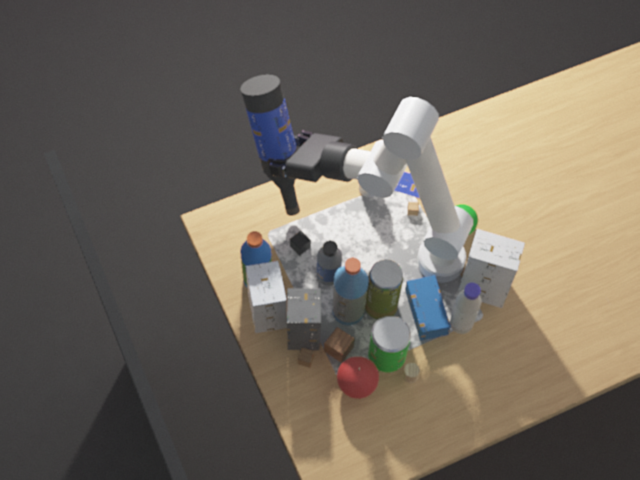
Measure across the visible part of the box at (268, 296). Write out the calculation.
Actual size ~ 6.7 cm
Endpoints: (249, 300), (284, 293)
Apparent size = sqrt((284 - 249)**2 + (300 - 293)**2) = 36 px
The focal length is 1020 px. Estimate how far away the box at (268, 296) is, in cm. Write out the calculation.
Depth = focal length * actual size / apparent size = 1020 * 6.7 / 36 = 189.8 cm
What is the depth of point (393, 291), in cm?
191.7
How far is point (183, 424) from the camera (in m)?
2.56
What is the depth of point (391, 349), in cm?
187.9
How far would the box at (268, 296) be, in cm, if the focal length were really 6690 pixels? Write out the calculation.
Depth = focal length * actual size / apparent size = 6690 * 6.7 / 36 = 1245.1 cm
